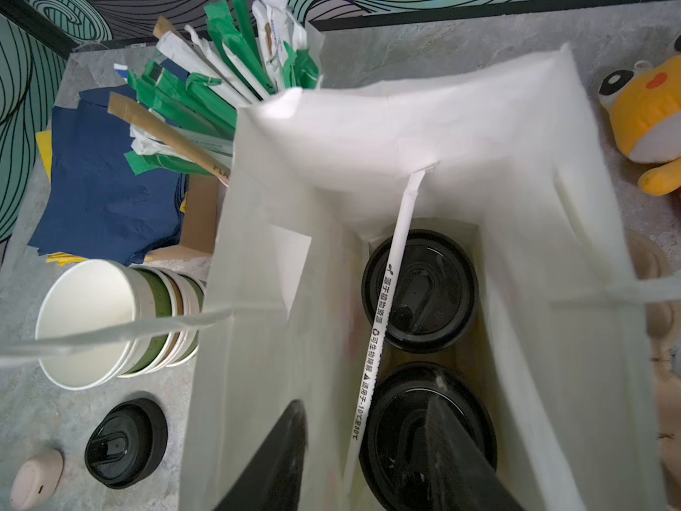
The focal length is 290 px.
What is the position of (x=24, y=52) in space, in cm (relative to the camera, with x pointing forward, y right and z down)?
(56.9, -56.9, -34.5)

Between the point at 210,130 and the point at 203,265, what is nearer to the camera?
the point at 210,130

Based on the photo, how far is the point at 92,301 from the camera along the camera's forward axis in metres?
0.238

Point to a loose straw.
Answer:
(386, 283)

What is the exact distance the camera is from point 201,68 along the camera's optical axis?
204 mm

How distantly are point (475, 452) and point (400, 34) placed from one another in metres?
0.480

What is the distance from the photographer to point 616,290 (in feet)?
0.228

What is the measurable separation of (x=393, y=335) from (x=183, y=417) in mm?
325

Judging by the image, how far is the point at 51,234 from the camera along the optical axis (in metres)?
0.409

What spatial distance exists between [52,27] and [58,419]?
2.105 feet

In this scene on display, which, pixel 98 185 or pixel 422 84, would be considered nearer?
pixel 422 84

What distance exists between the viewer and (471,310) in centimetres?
19.6

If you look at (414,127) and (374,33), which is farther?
(374,33)

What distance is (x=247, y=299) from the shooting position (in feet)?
0.368

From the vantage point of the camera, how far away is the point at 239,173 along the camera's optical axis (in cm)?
10.9

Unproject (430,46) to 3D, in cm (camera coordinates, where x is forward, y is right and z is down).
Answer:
(38.4, 12.5, -27.1)

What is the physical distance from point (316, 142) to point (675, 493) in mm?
350

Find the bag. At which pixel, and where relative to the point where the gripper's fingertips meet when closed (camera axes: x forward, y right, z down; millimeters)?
(342,132), offset (20, -6, -95)

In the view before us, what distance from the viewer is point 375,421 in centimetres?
18.5
